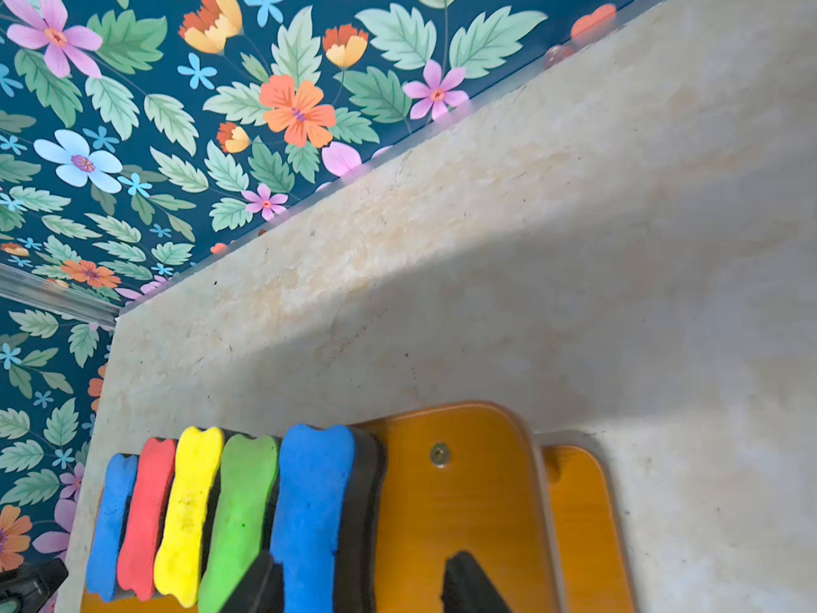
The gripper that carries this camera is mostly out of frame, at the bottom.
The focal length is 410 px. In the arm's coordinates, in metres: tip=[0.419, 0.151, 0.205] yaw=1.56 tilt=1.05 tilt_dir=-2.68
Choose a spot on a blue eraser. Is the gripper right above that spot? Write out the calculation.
Blue eraser: pixel (123, 465)
Going straight down, the gripper lands at: (562, 553)
Offset right in the picture ≈ -0.194 m
Offset up in the picture ≈ 0.041 m
Picture right, in the arm's axes = (cos(yaw), sin(yaw)) = (cos(1.56), sin(1.56)) = (0.011, 1.000)
Picture up, in the arm's axes = (-sin(yaw), cos(yaw)) = (-1.000, 0.011)
Move = offset right × picture right + offset up × picture up = -0.194 × (0.011, 1.000) + 0.041 × (-1.000, 0.011) = (-0.043, -0.194) m
New position = tip + move = (0.419, 0.151) + (-0.043, -0.194) = (0.376, -0.043) m
Length of the move = √((-0.043)² + (-0.194)²) = 0.199 m
Lined up (within 0.02 m)? 0.199 ≥ 0.02, so no
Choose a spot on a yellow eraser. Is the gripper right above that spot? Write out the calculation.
Yellow eraser: pixel (200, 445)
Going straight down, the gripper lands at: (562, 553)
Offset right in the picture ≈ -0.114 m
Offset up in the picture ≈ 0.044 m
Picture right, in the arm's axes = (cos(yaw), sin(yaw)) = (cos(1.56), sin(1.56)) = (0.011, 1.000)
Picture up, in the arm's axes = (-sin(yaw), cos(yaw)) = (-1.000, 0.011)
Move = offset right × picture right + offset up × picture up = -0.114 × (0.011, 1.000) + 0.044 × (-1.000, 0.011) = (-0.045, -0.114) m
New position = tip + move = (0.419, 0.151) + (-0.045, -0.114) = (0.374, 0.037) m
Length of the move = √((-0.045)² + (-0.114)²) = 0.123 m
Lined up (within 0.02 m)? 0.123 ≥ 0.02, so no
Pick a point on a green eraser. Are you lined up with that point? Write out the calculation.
Green eraser: pixel (248, 473)
Going straight down, the gripper lands at: (562, 553)
Offset right in the picture ≈ -0.077 m
Offset up in the picture ≈ 0.029 m
Picture right, in the arm's axes = (cos(yaw), sin(yaw)) = (cos(1.56), sin(1.56)) = (0.011, 1.000)
Picture up, in the arm's axes = (-sin(yaw), cos(yaw)) = (-1.000, 0.011)
Move = offset right × picture right + offset up × picture up = -0.077 × (0.011, 1.000) + 0.029 × (-1.000, 0.011) = (-0.030, -0.077) m
New position = tip + move = (0.419, 0.151) + (-0.030, -0.077) = (0.389, 0.074) m
Length of the move = √((-0.030)² + (-0.077)²) = 0.083 m
Lined up (within 0.02 m)? 0.083 ≥ 0.02, so no
